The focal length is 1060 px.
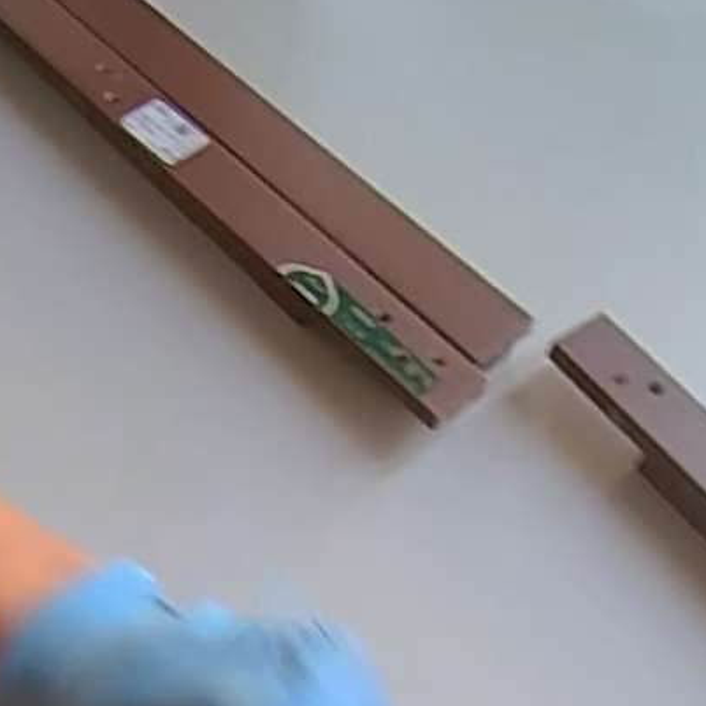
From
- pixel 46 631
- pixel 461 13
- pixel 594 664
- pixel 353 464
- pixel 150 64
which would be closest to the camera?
pixel 46 631

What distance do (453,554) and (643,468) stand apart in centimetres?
14.2

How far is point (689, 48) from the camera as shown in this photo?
1.135 m

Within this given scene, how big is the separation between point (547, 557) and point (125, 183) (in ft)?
1.460

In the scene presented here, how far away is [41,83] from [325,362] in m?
0.366

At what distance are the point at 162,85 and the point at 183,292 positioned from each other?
16.9 centimetres

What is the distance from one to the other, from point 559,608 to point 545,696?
0.054 m

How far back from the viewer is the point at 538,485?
2.222 ft

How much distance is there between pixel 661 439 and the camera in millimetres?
717

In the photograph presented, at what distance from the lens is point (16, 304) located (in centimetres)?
92.1

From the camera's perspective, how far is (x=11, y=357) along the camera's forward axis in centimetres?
91.6

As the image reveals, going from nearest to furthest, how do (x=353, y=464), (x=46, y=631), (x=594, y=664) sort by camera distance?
(x=46, y=631) < (x=594, y=664) < (x=353, y=464)

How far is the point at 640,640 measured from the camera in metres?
0.642

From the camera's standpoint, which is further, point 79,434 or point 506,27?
point 506,27

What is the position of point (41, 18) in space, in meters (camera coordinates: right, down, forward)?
(-0.259, -0.277, 0.888)

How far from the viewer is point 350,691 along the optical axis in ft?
0.857

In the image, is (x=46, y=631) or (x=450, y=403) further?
(x=450, y=403)

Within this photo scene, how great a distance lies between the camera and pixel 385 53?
113.4 cm

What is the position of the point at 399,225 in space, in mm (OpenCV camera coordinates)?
(33, -91, 781)

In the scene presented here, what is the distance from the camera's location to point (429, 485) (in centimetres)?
70.0

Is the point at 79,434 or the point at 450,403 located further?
the point at 79,434

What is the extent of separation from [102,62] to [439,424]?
41.3cm

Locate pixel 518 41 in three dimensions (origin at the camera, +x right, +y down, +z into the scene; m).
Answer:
(0.172, -0.324, 1.144)
